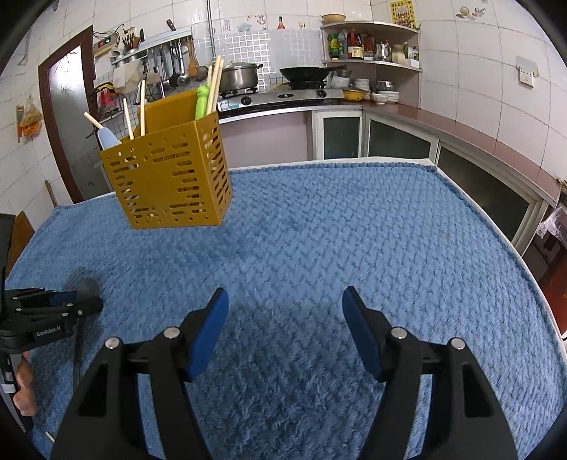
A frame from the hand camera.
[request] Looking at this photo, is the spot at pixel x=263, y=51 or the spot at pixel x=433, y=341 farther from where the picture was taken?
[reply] The spot at pixel x=263, y=51.
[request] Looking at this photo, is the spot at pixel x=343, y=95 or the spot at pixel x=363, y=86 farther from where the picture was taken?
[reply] The spot at pixel x=363, y=86.
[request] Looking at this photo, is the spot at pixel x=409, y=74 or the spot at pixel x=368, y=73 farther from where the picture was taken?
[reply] The spot at pixel x=368, y=73.
